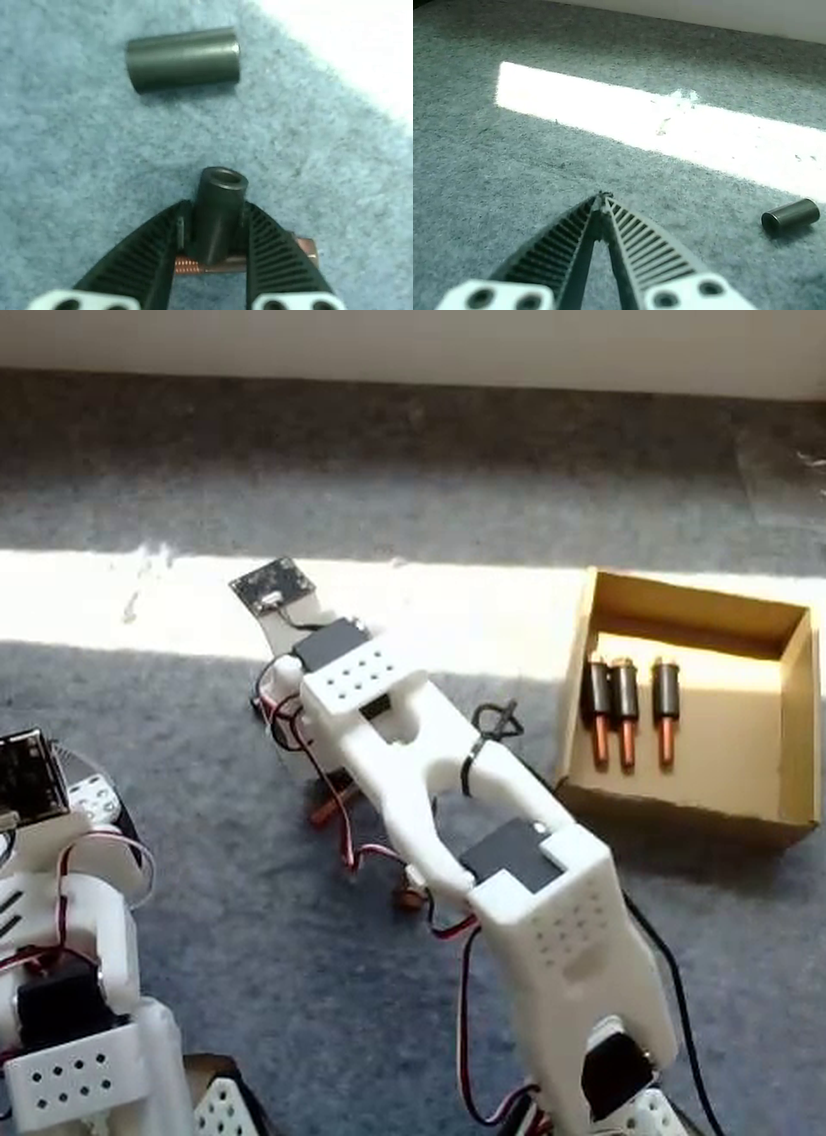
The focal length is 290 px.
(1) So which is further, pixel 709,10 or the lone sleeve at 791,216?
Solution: Pixel 709,10.
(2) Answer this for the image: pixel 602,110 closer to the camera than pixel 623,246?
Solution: Nope.
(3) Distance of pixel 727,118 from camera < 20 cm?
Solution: Nope.
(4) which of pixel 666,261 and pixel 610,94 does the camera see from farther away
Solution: Pixel 610,94.
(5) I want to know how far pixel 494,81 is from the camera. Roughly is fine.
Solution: 33 cm.
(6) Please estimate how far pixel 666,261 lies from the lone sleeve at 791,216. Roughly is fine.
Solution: 15 cm.
